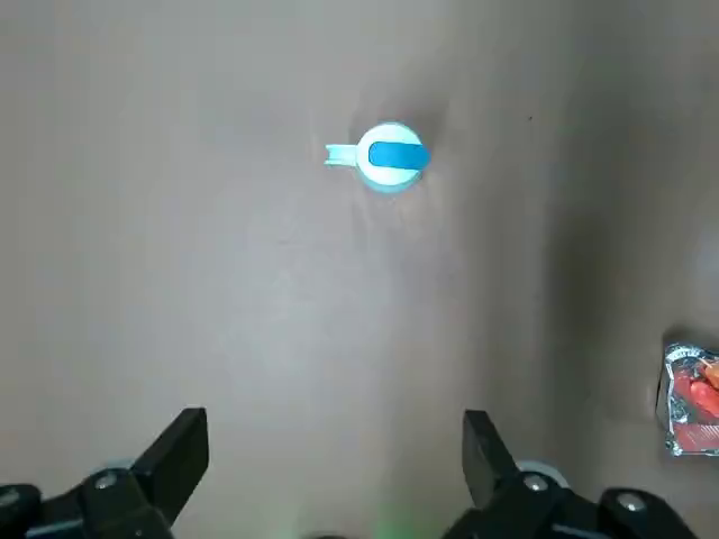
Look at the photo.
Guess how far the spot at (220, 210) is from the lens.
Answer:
about 60.1 centimetres
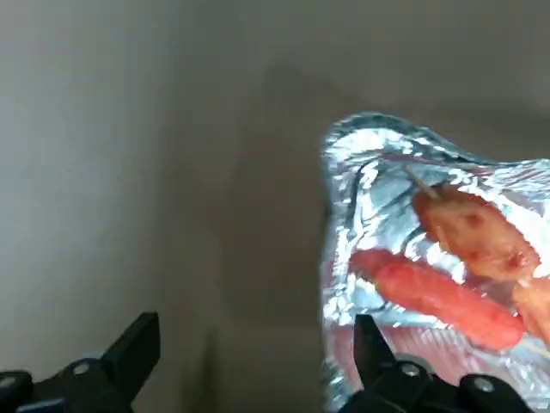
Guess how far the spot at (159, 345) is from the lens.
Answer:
about 14.2 centimetres
